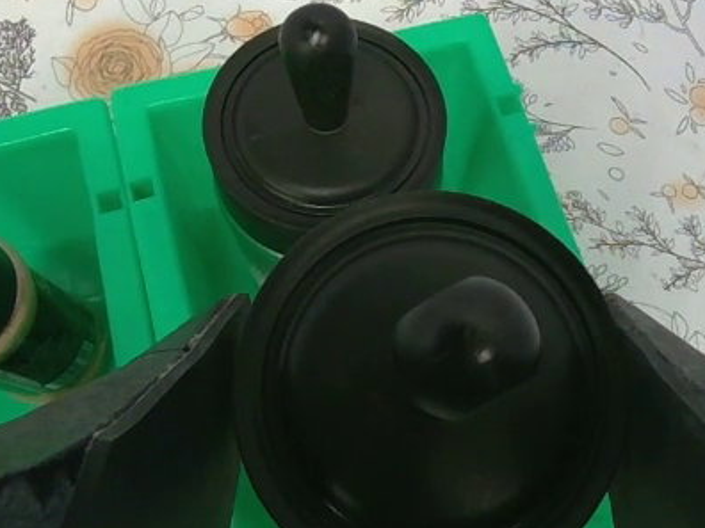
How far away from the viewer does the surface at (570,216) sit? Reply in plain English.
Looking through the camera, the surface at (570,216) is about 12.0 in away.
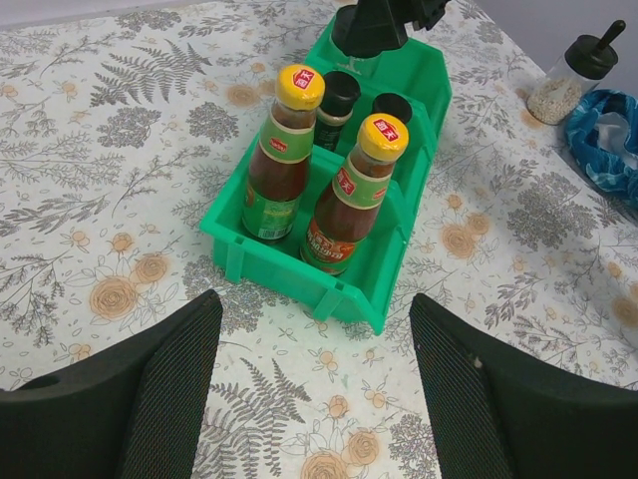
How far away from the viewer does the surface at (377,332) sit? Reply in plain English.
Looking through the camera, the surface at (377,332) is about 15.0 in away.
